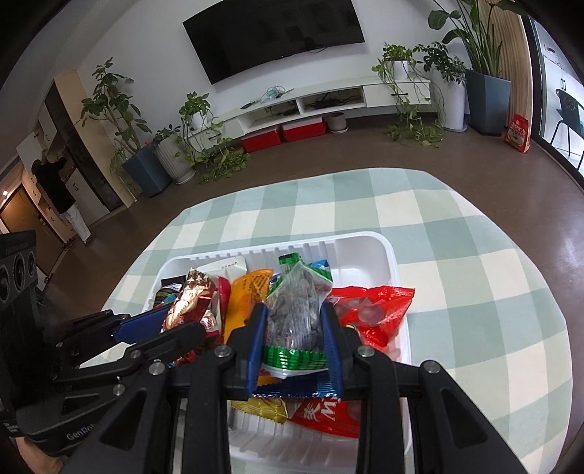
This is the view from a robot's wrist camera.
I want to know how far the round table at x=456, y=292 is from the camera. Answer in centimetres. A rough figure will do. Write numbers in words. sixteen centimetres
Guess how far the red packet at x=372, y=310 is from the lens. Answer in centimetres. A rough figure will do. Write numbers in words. thirteen centimetres
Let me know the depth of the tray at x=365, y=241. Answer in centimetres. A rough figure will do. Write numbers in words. twenty centimetres
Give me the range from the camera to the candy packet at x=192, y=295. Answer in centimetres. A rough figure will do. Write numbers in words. fourteen centimetres
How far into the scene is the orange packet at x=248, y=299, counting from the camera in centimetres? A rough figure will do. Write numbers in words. seventeen centimetres
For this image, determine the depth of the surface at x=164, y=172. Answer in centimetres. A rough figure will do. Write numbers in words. one hundred ninety-eight centimetres
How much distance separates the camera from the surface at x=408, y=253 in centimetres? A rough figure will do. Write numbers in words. twenty centimetres
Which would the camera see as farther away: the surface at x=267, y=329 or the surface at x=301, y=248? the surface at x=301, y=248
